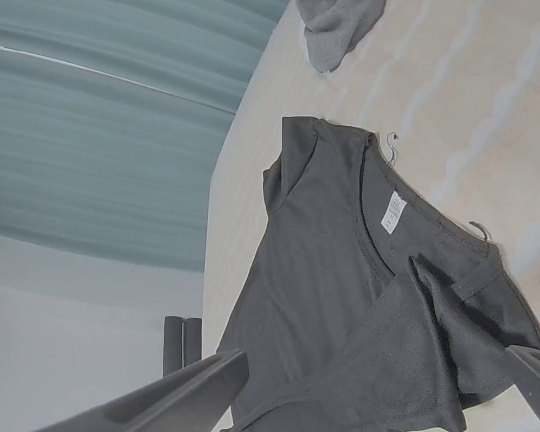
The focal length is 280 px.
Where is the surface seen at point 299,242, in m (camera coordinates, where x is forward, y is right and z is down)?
(0.369, 0.038, 0.035)

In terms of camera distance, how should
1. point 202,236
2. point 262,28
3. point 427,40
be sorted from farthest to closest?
point 202,236
point 262,28
point 427,40

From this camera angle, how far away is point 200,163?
2.002m

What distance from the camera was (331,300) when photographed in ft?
0.911

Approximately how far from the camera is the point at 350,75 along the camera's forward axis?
1.118 feet

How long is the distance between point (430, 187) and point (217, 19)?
5.330ft

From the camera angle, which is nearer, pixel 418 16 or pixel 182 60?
pixel 418 16

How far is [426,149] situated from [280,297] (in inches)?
11.26

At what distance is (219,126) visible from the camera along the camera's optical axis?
5.932 ft

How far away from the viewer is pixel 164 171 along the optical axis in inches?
79.94

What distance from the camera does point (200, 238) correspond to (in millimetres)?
2550

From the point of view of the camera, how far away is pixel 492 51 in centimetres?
14.2

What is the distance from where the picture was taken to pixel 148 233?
2446 mm

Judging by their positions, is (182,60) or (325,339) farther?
(182,60)

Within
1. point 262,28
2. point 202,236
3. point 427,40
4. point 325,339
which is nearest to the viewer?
point 427,40

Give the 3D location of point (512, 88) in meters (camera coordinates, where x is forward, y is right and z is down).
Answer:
(0.126, 0.150, -0.087)

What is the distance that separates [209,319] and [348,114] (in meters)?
0.835

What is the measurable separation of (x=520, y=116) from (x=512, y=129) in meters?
0.010

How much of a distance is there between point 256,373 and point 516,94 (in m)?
0.504

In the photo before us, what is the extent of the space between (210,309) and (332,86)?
2.672ft

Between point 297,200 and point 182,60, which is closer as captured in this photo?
point 297,200

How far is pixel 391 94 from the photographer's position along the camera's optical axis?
9.80 inches

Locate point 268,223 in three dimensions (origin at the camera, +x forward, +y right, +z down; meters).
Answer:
(0.500, -0.004, 0.013)
